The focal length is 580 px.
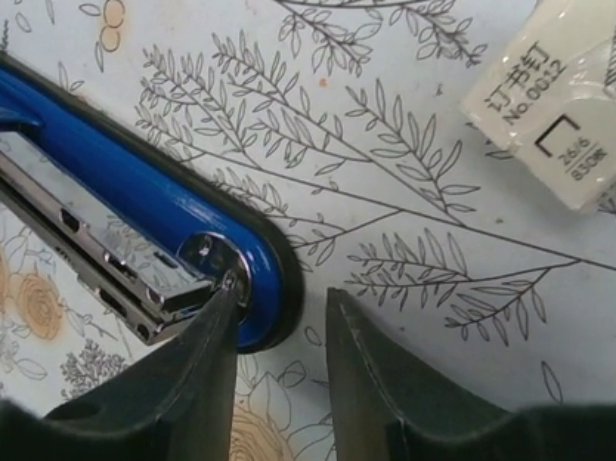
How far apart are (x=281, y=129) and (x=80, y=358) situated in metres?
0.127

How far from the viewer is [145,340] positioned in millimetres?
152

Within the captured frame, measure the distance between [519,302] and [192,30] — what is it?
0.112 metres

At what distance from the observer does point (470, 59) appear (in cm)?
12.5

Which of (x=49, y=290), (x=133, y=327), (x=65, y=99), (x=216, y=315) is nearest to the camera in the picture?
(x=216, y=315)

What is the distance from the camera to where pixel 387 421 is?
69mm

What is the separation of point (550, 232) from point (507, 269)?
0.012 meters

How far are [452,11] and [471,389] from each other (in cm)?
8.6

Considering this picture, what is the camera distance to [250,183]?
0.161 metres

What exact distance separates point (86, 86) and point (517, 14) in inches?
5.37

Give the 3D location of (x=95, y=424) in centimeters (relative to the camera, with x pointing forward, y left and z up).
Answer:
(6.6, 2.5, -2.2)

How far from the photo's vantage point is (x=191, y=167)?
172 mm

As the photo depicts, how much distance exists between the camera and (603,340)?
0.396ft

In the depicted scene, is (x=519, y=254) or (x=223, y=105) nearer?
(x=519, y=254)

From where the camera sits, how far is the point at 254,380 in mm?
173

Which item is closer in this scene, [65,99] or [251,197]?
[251,197]

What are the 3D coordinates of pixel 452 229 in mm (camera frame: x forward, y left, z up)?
(133, -33, 0)

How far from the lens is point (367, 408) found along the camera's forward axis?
8.2cm

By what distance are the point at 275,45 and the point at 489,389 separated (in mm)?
99

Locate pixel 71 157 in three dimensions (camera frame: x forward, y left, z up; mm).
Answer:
(186, 77, 24)

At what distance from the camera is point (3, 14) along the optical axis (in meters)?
0.207

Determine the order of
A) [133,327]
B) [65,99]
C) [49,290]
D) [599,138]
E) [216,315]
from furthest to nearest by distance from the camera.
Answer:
[49,290] > [65,99] > [133,327] > [216,315] > [599,138]

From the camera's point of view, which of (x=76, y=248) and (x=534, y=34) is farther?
(x=76, y=248)
